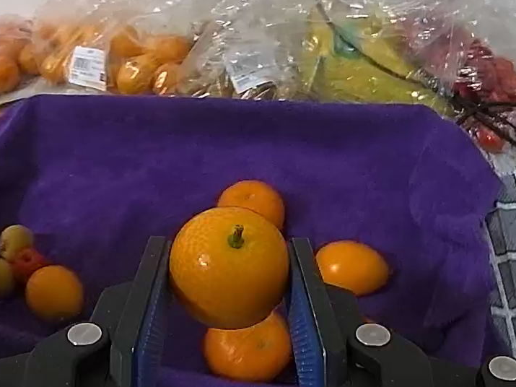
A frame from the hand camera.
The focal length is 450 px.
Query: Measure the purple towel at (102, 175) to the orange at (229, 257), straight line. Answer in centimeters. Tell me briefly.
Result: Estimated: 25.0 centimetres.
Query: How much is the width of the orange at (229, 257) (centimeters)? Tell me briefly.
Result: Something like 2.8 centimetres.
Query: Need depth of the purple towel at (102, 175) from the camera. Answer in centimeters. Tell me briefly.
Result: 32.9 centimetres from the camera.
